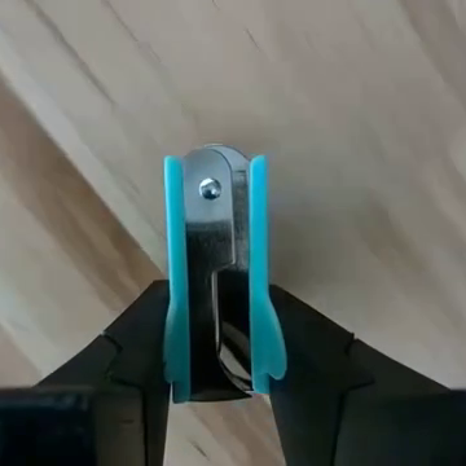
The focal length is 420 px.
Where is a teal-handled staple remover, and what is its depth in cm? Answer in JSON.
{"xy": [225, 356], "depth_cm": 9.1}
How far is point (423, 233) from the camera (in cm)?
11.3
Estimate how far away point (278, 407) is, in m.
0.085
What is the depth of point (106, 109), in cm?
10.8
